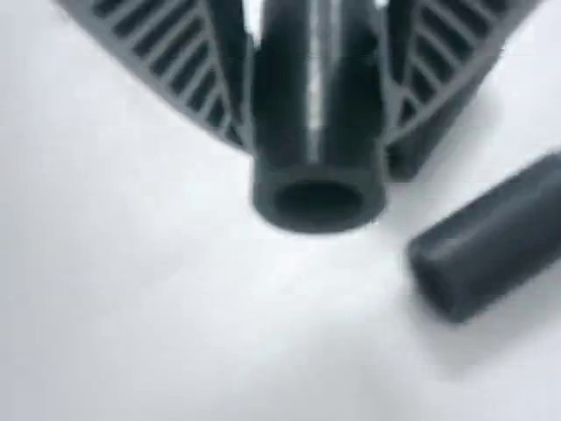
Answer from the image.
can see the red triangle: No
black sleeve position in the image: x=317, y=175
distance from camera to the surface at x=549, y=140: 149 mm
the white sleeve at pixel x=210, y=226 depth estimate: White sleeve not found
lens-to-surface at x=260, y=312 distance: 205 mm
